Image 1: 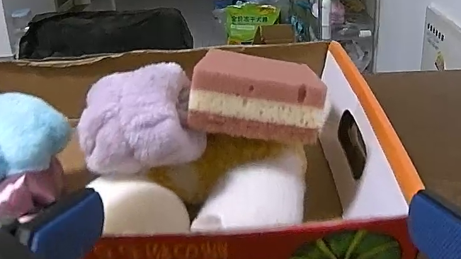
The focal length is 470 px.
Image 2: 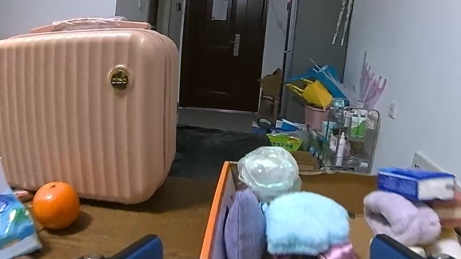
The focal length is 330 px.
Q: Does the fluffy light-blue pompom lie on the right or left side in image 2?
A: right
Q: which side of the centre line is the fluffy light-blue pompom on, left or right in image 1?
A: left
